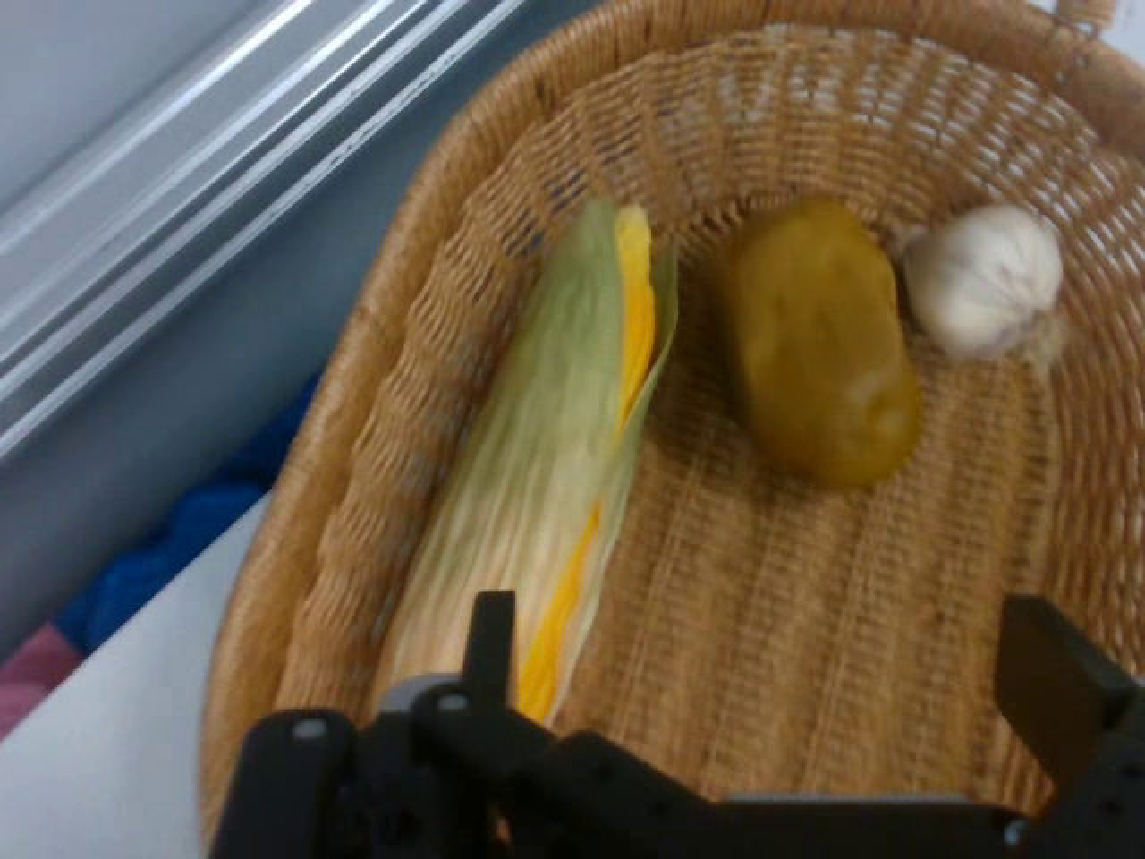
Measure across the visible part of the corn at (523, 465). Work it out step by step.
Actual size ~ 5.2 cm
Endpoints: (463, 443), (625, 502)
Size in the image = sqrt((625 - 463)**2 + (502 - 443)**2) = 172 px
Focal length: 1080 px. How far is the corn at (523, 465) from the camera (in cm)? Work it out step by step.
Distance from the camera = focal length * actual size / size in the image = 1080 * 5.2 / 172 = 32.7 cm
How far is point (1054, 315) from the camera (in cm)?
36.4
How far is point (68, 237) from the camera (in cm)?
39.9
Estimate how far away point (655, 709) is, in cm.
33.0
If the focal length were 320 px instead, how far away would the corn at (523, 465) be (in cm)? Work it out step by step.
Distance from the camera = focal length * actual size / size in the image = 320 * 5.2 / 172 = 9.7 cm
